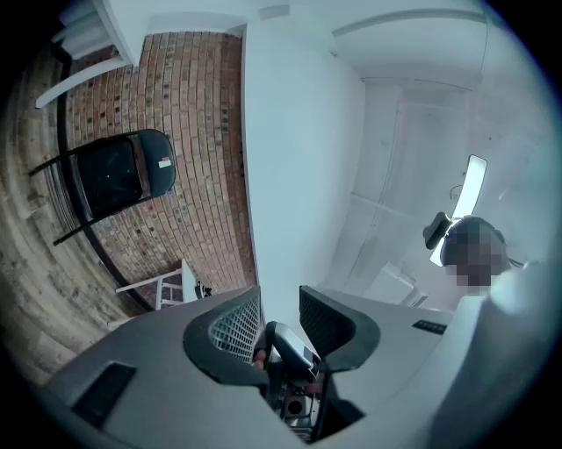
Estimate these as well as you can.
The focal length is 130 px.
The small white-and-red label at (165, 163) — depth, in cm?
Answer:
63.9 cm
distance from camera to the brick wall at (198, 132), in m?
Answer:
0.706 m
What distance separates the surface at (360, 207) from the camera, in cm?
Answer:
177.1 cm
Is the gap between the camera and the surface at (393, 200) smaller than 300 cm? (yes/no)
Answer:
yes
